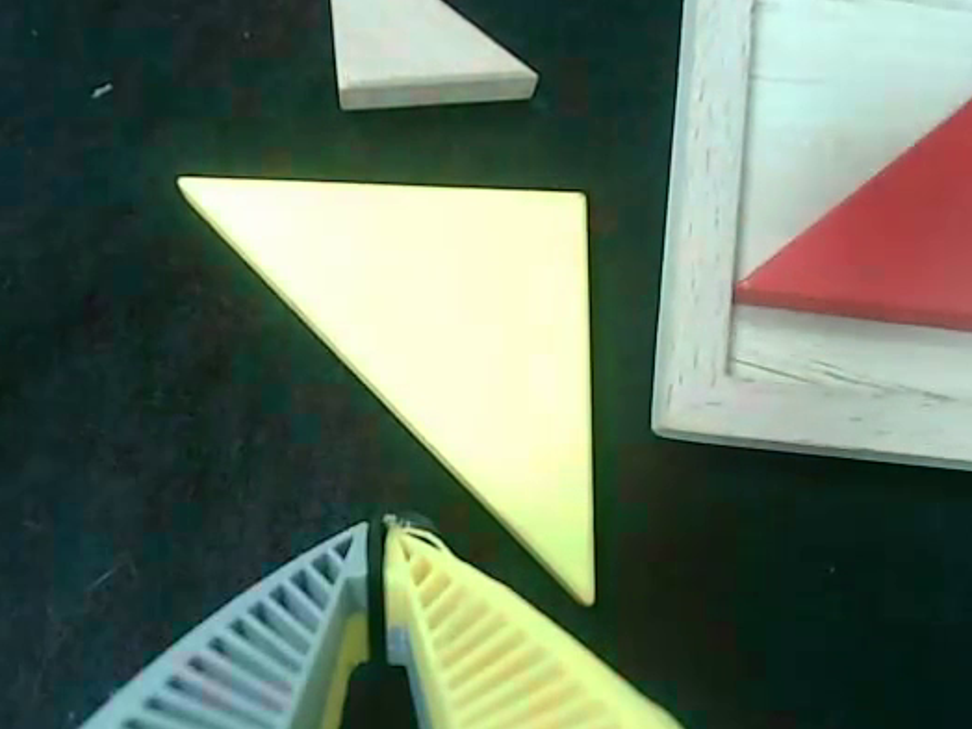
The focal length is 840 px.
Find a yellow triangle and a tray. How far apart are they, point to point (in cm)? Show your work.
Yellow triangle: at (459, 340), depth ≈ 14.1 cm
Tray: at (698, 340), depth ≈ 14.0 cm
Gap in the image plane ≈ 4.0 cm
Depth gap = 14.1 - 14.0 = 0.1 cm
Total distance = √(gap in the image plane² + depth gap²) = √(4.0² + 0.1²) = 4.0 cm
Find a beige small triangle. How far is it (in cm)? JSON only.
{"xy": [412, 52], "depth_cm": 14.7}
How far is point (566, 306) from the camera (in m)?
0.142
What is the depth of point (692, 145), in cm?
14.4
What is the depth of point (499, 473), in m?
0.139
